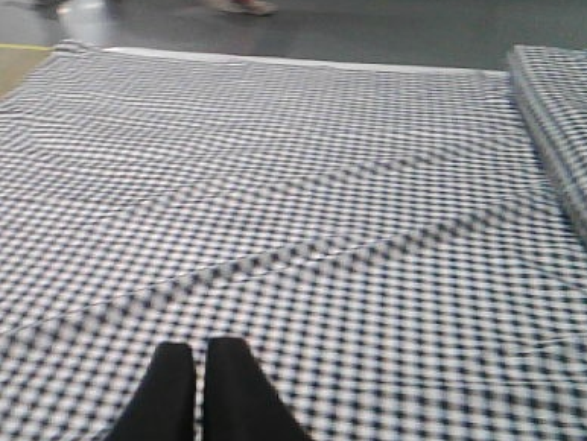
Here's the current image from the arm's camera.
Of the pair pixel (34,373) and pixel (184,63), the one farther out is pixel (184,63).
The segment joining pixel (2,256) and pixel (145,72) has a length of 79 centimetres.
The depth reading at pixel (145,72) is 164 centimetres.
